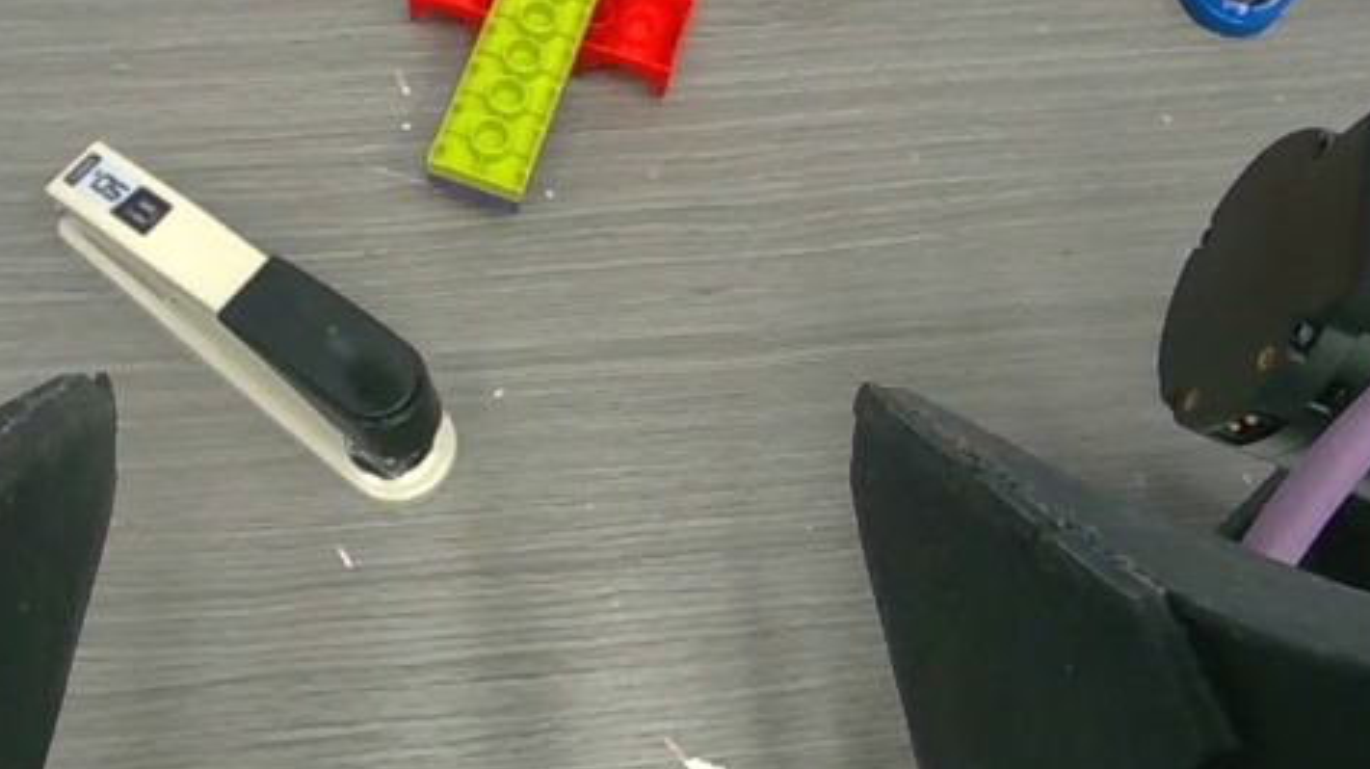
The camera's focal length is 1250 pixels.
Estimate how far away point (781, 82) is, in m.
0.45
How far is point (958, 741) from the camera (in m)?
0.12
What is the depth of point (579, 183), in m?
0.43
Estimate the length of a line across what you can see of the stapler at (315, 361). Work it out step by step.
True size ≈ 15.0 cm
Endpoints: (75, 161), (448, 472)
Size in the image = sqrt((448 - 75)^2 + (472 - 161)^2) = 486 px
